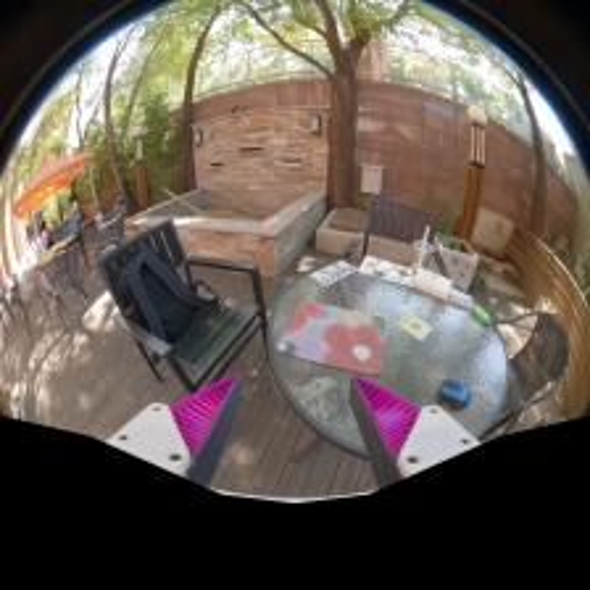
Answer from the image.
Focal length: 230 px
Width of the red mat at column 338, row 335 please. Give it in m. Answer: 0.26
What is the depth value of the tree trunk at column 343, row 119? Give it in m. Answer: 2.42
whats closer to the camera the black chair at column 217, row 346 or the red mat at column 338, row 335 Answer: red mat
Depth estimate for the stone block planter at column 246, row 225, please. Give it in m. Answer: 2.05
